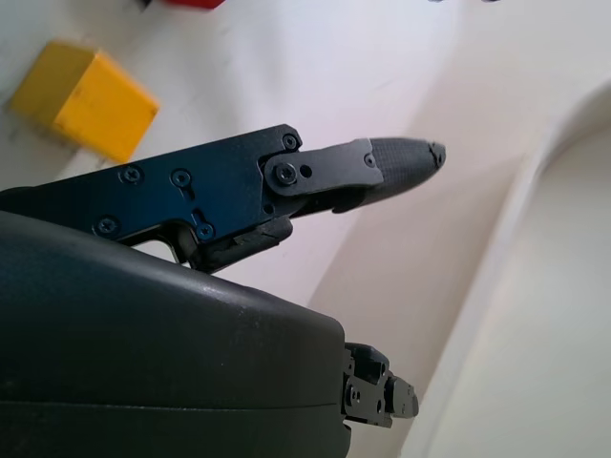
Find the tape. Give the pixel, then the depth in centimetres. Not visible? Then just say null.
Answer: null
depth from camera for the spot at (251, 26)
[centimetres] Leave out the unit.
Answer: 33.4
At which pixel can you see the yellow block, and how far away, in centimetres? Not visible? Then just say null.
Answer: (84, 100), 19.8 centimetres
Which is further off, the spot at (516, 261) or the spot at (435, 376)?
Answer: spot at (516, 261)
